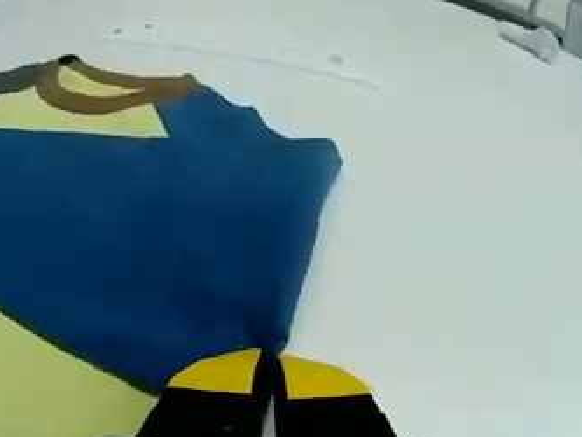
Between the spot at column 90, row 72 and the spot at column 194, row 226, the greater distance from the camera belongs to the spot at column 90, row 72.
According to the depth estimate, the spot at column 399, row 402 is 12.1 centimetres from the camera.
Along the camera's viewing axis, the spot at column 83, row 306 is 12.4 centimetres out.
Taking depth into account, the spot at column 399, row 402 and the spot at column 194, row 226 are 11.1 centimetres apart.
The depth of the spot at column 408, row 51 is 37.7 centimetres.
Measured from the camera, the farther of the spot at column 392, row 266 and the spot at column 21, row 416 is the spot at column 392, row 266.
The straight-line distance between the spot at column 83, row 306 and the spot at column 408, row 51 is 40.1 centimetres.
